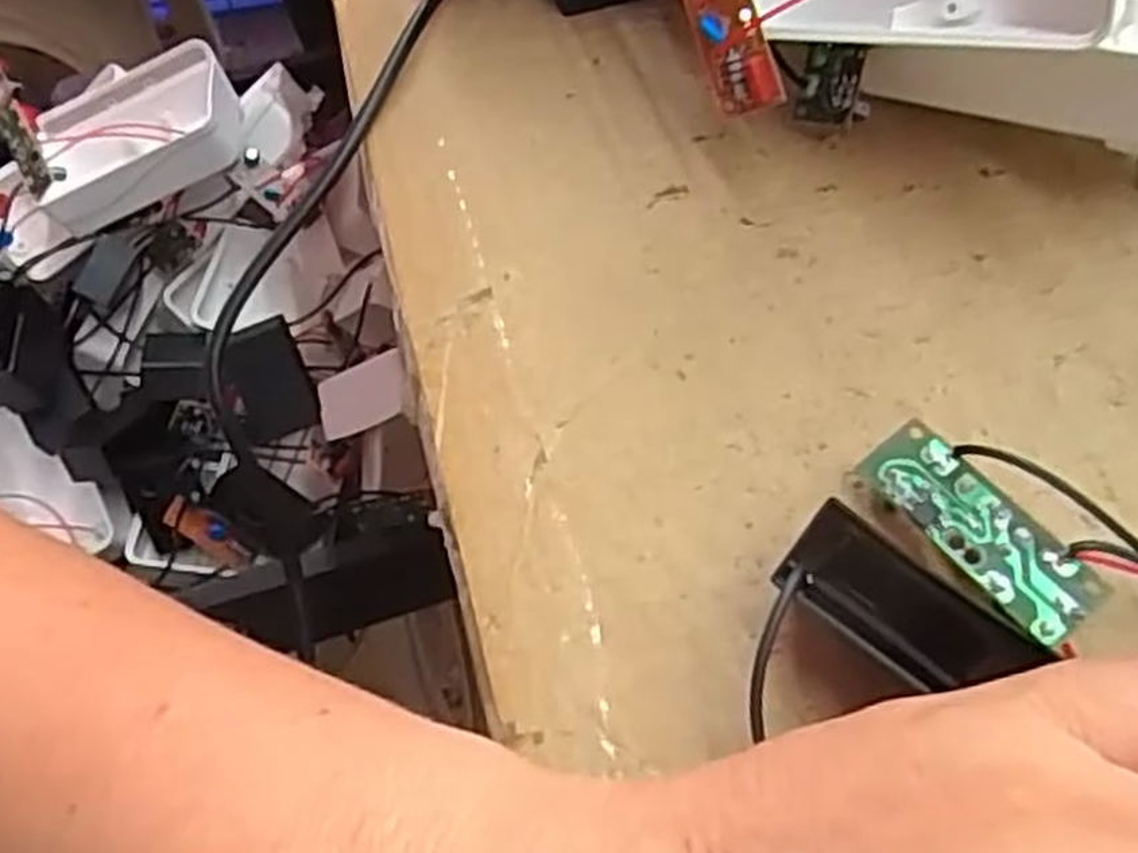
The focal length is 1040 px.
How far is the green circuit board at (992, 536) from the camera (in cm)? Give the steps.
Edge pixels: (879, 444), (1083, 623)
Physical size: about 5.0 cm
Size in pixels = sqrt((1083 - 879)^2 + (623 - 444)^2) = 271 px
Depth = focal length * physical size / size in pixels = 1040 * 5.0 / 271 = 19.2 cm
